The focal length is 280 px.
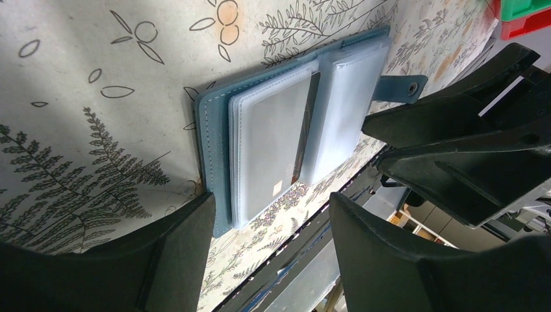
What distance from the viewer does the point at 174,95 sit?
10.5 cm

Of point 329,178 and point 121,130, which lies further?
point 329,178

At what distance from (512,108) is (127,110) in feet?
0.78

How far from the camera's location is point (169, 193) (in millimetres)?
130

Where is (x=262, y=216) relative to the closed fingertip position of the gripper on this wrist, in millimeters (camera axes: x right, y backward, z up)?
(-9, -67, -25)

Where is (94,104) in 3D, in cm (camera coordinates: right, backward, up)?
(-5.7, -8.6, 1.7)

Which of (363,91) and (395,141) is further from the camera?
(395,141)

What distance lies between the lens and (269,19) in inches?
4.64

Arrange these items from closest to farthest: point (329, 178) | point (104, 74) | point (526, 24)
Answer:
point (104, 74)
point (329, 178)
point (526, 24)

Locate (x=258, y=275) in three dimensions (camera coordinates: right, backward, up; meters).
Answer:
(-0.018, -0.282, -0.118)

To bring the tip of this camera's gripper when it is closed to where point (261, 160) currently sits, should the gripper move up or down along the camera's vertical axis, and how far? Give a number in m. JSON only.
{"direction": "up", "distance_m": 0.018}

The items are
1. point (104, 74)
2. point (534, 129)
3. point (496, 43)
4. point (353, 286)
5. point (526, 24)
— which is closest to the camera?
point (104, 74)

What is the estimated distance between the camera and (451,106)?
0.20 m

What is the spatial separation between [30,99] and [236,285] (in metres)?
0.23

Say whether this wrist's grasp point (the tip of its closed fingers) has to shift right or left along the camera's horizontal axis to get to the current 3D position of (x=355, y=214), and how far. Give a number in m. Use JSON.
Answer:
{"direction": "right", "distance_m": 0.032}

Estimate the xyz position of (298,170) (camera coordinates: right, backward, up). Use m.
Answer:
(0.015, -0.198, -0.008)

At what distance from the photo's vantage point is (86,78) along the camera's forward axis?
0.08m

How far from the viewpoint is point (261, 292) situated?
12.52 inches

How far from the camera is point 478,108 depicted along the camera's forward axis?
0.20 metres

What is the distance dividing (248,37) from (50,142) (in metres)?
0.08

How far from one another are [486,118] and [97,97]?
252 mm

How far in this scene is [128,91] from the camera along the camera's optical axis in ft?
0.30

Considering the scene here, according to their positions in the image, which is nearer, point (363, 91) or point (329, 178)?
point (363, 91)

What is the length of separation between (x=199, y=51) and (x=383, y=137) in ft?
0.54

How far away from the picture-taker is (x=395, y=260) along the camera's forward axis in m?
0.07

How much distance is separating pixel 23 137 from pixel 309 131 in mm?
136

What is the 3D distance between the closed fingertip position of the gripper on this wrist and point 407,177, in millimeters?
93
